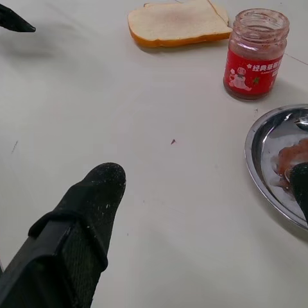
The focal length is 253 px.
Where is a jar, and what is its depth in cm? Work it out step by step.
Location: (255, 54)
Opposite edges: (228, 46), (280, 60)
Apparent span = √((280 - 228)² + (60 - 46)²) = 54 px
Actual span ≈ 5.5 cm
Distance = focal length · actual span / apparent span = 253 · 5.5 / 54 = 25.8 cm
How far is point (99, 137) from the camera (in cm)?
25.4
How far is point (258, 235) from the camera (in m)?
0.193
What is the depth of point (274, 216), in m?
0.202
